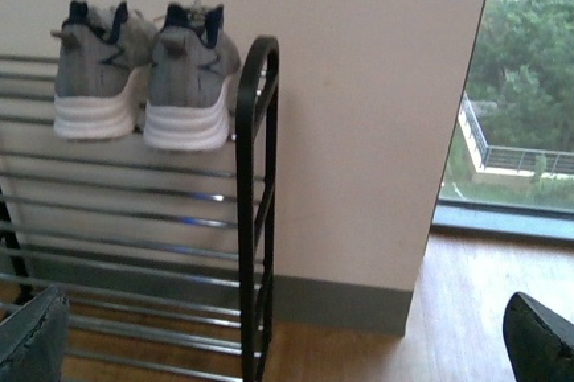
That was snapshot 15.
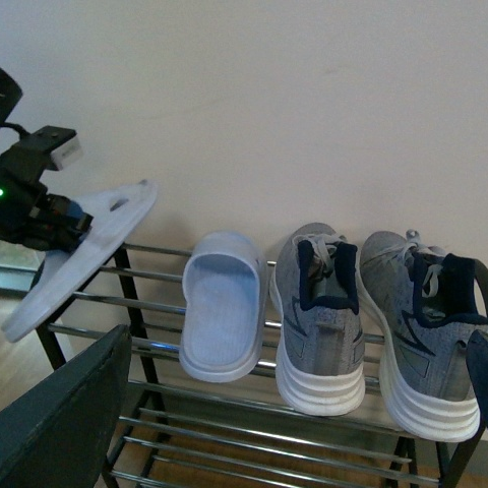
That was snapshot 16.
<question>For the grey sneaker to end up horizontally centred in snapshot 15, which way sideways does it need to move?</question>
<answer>Right.</answer>
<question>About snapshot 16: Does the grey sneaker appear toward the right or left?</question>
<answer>Right.</answer>
